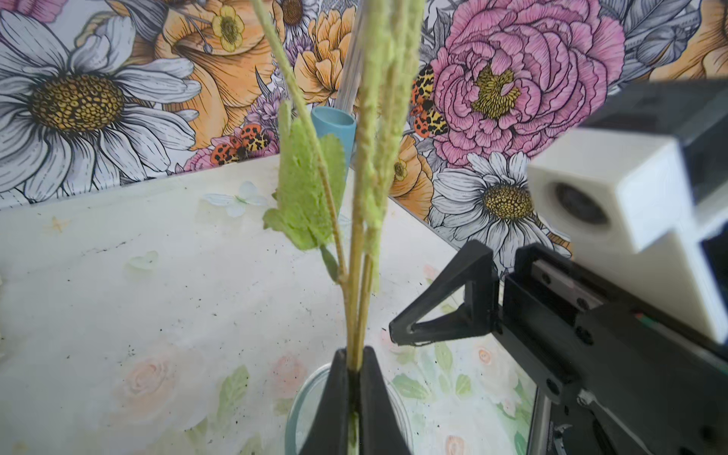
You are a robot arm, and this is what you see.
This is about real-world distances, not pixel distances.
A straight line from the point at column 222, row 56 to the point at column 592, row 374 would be 0.622 meters long.
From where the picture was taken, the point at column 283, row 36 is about 0.544 meters away.
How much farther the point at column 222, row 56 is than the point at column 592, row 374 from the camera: 0.357 meters.
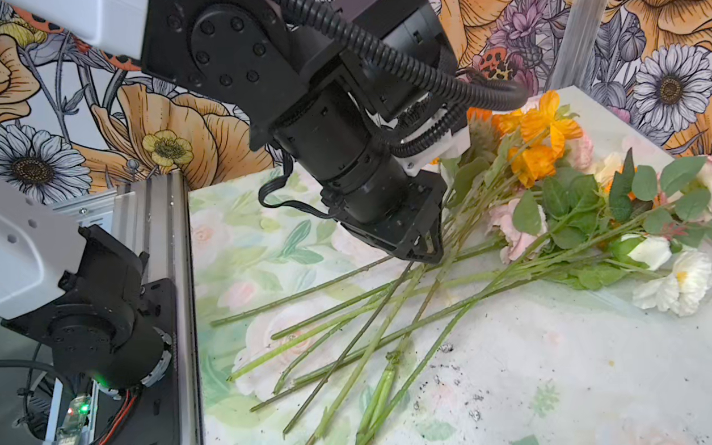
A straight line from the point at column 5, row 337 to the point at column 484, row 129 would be 0.620 meters long.
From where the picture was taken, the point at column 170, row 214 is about 0.579 meters away.
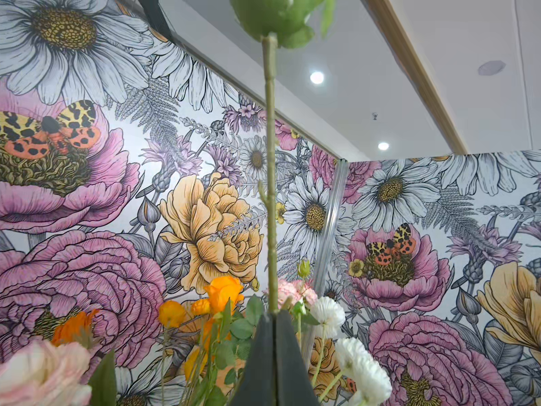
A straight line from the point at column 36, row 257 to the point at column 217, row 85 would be 0.532 meters long.
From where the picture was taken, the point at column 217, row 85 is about 0.635 meters away.
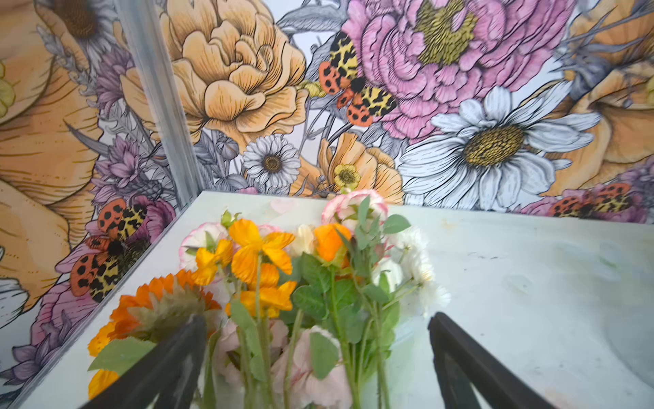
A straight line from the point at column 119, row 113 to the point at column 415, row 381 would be 0.536 meters long.
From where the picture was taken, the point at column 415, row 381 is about 0.248 meters away.
